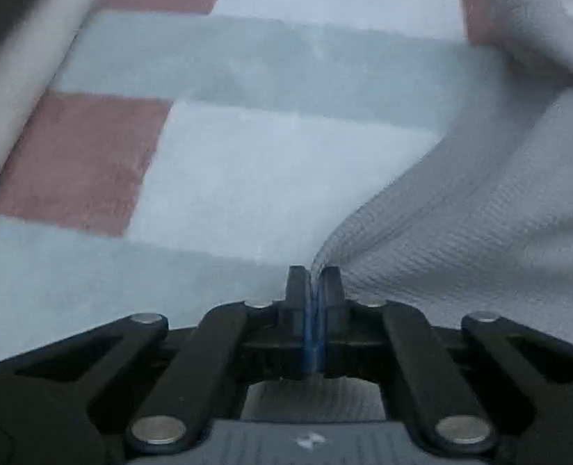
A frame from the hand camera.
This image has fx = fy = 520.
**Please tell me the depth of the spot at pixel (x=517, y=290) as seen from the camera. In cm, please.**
about 16.8 centimeters

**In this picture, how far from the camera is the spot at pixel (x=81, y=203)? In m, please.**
about 0.199 meters

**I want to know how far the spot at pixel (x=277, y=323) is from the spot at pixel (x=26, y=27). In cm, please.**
about 17.7 centimeters

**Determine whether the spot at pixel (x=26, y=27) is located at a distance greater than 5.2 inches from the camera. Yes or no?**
yes

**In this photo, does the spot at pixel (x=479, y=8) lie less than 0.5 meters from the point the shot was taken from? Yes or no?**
yes

